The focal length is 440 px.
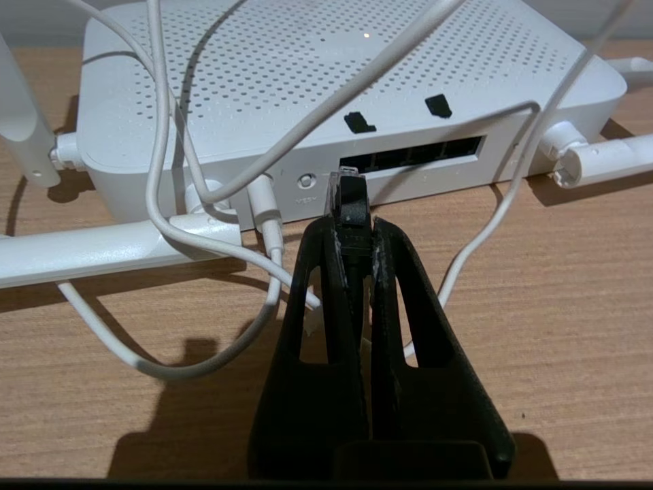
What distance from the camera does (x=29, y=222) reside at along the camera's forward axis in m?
0.176

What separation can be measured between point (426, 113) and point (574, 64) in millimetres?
78

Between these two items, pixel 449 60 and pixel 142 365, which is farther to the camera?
pixel 449 60

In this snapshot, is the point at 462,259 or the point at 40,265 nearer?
the point at 40,265

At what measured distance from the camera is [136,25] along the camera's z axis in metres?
0.196

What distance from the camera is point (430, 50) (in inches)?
7.56

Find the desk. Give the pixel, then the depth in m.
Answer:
(594,326), 0.153 m

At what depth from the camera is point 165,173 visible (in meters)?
0.141

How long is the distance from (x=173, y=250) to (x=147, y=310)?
0.033 m

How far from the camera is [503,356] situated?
0.144m

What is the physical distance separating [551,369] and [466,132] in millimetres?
87

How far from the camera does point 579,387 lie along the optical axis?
0.138 m

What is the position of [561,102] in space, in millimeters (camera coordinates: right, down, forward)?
(90, -55, 171)

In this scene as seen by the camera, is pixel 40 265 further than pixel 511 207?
No

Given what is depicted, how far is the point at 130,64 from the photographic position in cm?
17.7

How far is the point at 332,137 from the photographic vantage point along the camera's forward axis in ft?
0.496

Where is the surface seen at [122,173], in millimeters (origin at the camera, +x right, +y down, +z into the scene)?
(-65, -23, 138)

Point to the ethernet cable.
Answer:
(349, 204)

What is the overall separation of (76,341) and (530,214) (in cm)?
17.8

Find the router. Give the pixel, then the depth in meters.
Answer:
(315, 88), 0.170 meters
